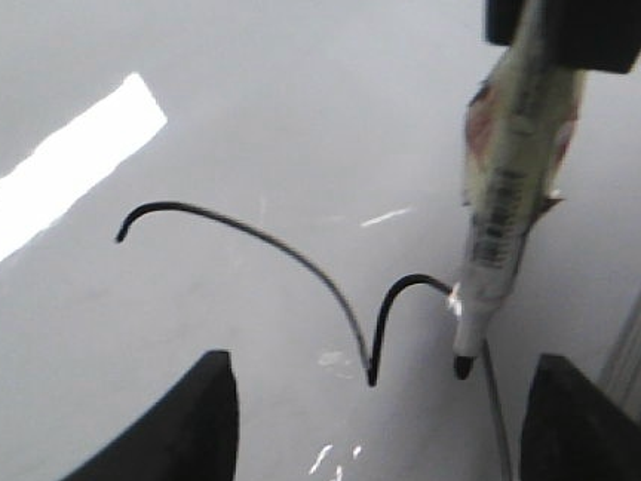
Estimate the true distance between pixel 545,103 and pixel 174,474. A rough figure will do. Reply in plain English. Looks like 108 millimetres.
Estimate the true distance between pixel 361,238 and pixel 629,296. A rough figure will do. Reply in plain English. Looks like 113 millimetres.
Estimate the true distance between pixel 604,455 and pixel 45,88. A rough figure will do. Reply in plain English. Looks like 237 millimetres.
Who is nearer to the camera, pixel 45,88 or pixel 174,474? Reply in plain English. Pixel 174,474 is nearer the lens.
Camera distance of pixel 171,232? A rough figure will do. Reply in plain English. 254 millimetres.
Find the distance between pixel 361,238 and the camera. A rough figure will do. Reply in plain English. Its depth is about 271 millimetres.
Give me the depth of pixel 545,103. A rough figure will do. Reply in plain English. Somewhere near 153 millimetres.
